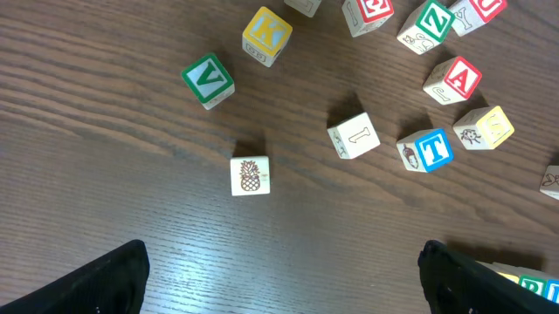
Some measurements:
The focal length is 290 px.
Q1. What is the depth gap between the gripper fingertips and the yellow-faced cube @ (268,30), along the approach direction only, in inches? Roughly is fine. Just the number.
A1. 7

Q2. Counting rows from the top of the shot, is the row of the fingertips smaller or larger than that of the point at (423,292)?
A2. Smaller

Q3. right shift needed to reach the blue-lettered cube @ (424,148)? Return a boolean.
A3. True

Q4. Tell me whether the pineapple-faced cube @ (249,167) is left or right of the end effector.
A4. left

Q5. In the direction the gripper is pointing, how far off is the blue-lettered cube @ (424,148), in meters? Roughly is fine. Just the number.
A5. 0.15

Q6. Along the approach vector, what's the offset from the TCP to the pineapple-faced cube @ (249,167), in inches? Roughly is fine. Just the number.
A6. 5

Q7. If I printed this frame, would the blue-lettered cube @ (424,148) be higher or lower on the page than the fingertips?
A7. Higher

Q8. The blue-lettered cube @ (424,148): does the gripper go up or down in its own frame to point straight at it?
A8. down

